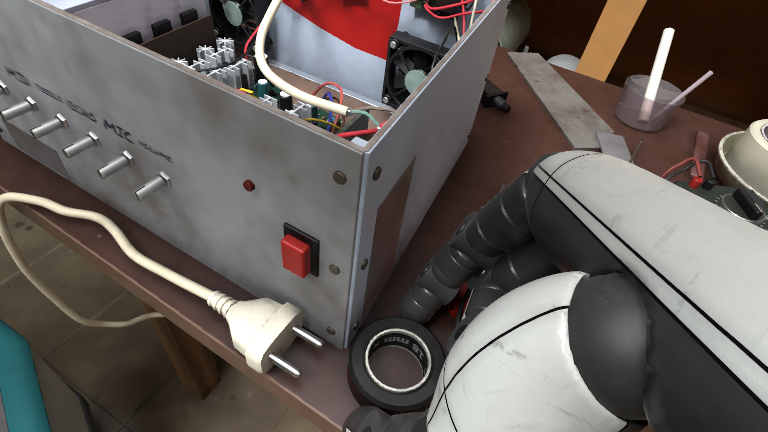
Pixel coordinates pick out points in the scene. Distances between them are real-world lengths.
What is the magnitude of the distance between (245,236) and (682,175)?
1.293 feet

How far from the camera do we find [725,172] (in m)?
0.391

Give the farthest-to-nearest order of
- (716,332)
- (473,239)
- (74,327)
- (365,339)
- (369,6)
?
1. (74,327)
2. (369,6)
3. (365,339)
4. (473,239)
5. (716,332)

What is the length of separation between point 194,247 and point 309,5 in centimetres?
24.6

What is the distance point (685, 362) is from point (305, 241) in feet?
0.482

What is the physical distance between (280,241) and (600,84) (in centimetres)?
46.3

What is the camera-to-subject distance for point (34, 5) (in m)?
0.196

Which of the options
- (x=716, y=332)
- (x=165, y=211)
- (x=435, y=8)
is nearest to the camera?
(x=716, y=332)

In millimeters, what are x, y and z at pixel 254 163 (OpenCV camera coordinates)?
(-54, -22, 181)

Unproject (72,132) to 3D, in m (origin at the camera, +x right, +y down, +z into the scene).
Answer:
(-0.183, -0.049, 0.257)

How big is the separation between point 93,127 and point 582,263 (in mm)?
252

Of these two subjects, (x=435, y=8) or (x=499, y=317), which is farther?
(x=435, y=8)

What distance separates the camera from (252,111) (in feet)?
0.532

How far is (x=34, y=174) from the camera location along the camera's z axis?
311 millimetres

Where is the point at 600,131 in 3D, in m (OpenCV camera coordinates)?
(0.216, -0.084, 0.435)

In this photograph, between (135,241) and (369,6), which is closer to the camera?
(135,241)

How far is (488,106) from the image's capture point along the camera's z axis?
446 millimetres

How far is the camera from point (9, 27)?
220mm

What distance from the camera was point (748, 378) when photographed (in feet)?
0.219

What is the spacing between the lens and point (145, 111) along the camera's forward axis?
0.201 meters

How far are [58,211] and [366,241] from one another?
22.3 centimetres

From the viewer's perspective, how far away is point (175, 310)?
0.251 meters

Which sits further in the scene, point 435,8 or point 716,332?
point 435,8
